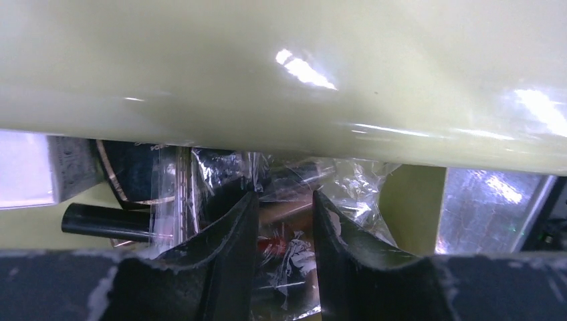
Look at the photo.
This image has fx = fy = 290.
So is the spot at pixel <19, 67> further from the camera than 10 centimetres, would you say? Reply YES or NO.
Answer: NO
How far back from the lens is the spot at pixel <452, 85> (cm)? A rough figure will do. Say it as you would aloud.
Answer: eight centimetres
How far away does the spot at pixel <276, 198> sit from the point where this was shot (cm)? A rough figure will do. Say it as you would aloud.
Answer: fifteen centimetres
Okay, the spot at pixel <127, 219> versus the spot at pixel <479, 237>: which one's closer to the camera?
Answer: the spot at pixel <127, 219>
Depth reading at the spot at pixel <245, 59> (cm)? A rough figure will do. Say it as you would aloud.
Answer: seven centimetres
How far back from the lens is the spot at pixel <327, 212> (cm)? A rough figure will do. Say it as you would aloud.
Answer: eleven centimetres
Tell me the distance between the spot at pixel <479, 237> and the spot at pixel <327, 212>. Report lengths in cm. A rough figure will do. Say it as you would aloud.
Answer: twenty-eight centimetres
